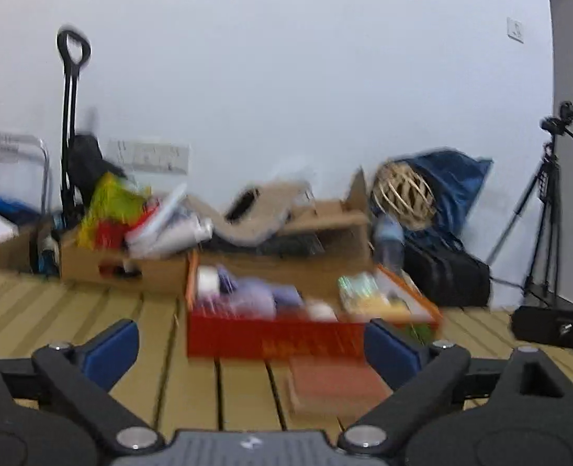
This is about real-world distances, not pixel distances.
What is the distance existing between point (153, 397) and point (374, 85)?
1.126m

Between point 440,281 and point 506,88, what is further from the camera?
point 506,88

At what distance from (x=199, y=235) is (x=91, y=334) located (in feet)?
0.768

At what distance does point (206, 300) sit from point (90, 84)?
92.5cm

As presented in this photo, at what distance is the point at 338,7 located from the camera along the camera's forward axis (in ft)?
3.642

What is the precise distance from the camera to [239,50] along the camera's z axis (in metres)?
1.098

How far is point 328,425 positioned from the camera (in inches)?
13.62

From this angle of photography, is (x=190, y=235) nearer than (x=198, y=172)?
Yes

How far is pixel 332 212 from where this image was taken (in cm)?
108.6

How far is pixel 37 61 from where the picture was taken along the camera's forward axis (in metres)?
0.994

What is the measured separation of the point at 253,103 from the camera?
1.139m

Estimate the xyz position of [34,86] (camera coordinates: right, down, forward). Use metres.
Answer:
(-0.806, -0.480, 1.011)

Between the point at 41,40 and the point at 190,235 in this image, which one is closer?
the point at 190,235

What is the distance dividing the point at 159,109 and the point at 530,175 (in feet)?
4.549

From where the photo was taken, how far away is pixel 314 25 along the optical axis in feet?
3.652

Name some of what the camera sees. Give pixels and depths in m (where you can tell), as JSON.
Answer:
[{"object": "trolley handle", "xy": [71, 52]}, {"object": "red box", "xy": [276, 342], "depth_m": 0.442}, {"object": "slatted wooden table", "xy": [45, 313], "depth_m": 0.467}, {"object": "folded reddish-brown cloth", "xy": [333, 386], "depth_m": 0.368}]

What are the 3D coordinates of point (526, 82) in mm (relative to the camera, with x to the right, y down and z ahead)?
(962, -583, 1253)

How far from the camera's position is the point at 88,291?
22.46 inches
